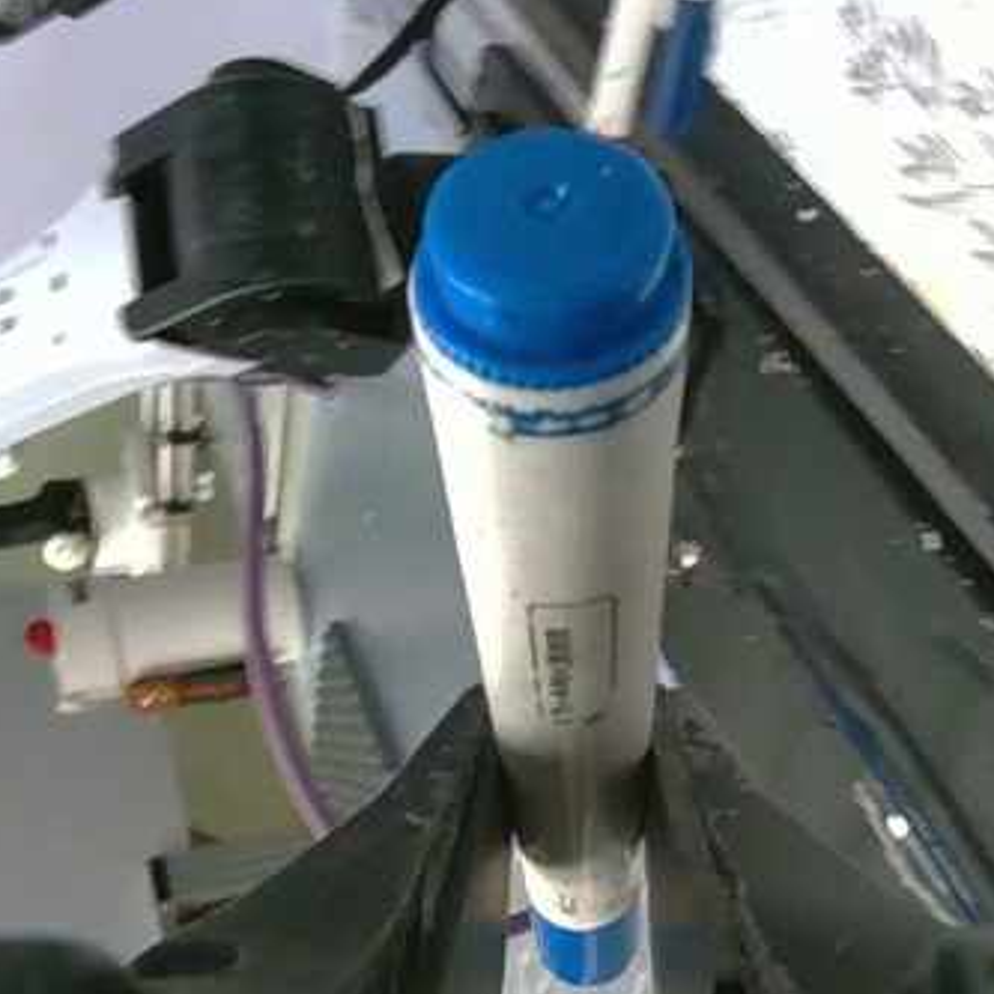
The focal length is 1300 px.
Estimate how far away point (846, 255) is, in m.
0.334
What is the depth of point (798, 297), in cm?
35.5
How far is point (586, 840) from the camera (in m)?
0.097
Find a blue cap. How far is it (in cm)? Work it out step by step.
Position in the image: (550, 258)
Edge pixels: (416, 259), (688, 259)
Span in pixels = 688 − 416 = 272 px
Physical span ≈ 1.5 cm
Depth = focal length × physical span ÷ span in pixels = 1300 × 1.5 ÷ 272 = 7.2 cm
